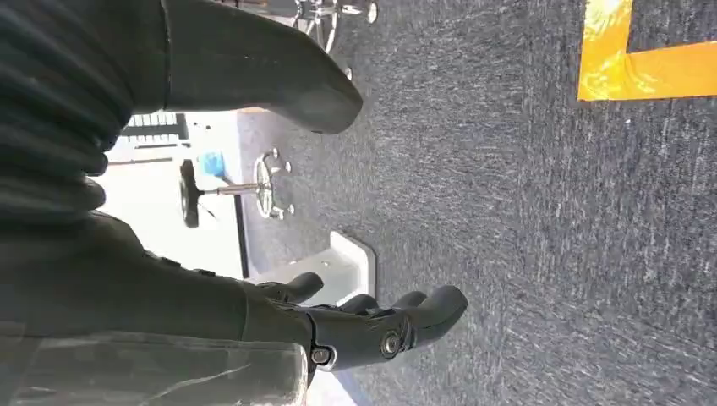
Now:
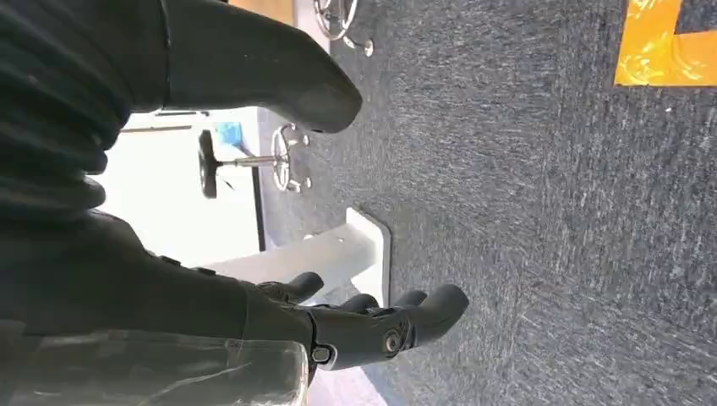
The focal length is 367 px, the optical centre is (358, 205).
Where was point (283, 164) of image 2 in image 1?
[266, 191]
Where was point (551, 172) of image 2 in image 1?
[526, 185]
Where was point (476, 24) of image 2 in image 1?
[448, 50]
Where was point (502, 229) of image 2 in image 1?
[484, 244]
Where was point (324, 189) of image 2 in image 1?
[307, 215]
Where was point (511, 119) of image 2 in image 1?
[485, 137]
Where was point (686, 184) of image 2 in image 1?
[650, 190]
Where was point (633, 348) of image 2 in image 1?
[617, 354]
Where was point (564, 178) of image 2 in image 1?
[539, 191]
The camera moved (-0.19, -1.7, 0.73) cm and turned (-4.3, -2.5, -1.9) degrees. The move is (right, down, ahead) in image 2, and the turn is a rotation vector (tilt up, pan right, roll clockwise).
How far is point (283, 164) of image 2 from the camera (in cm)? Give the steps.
Match in image 1: (266, 191)
Lens distortion: small
Without the rotation = (266, 191) rotated by (4.3, 2.5, 1.9) degrees = (283, 161)
Disparity in y = 161 - 164 = -3 px, too small to triangulate
Depth by eye ~ 194.6 cm
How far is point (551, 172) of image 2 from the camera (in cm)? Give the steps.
Match in image 1: (526, 185)
Lens distortion: small
Without the rotation = (526, 185) rotated by (4.3, 2.5, 1.9) degrees = (548, 163)
Disparity in y = 163 - 172 = -9 px, too small to triangulate
Depth by eye ~ 62.9 cm
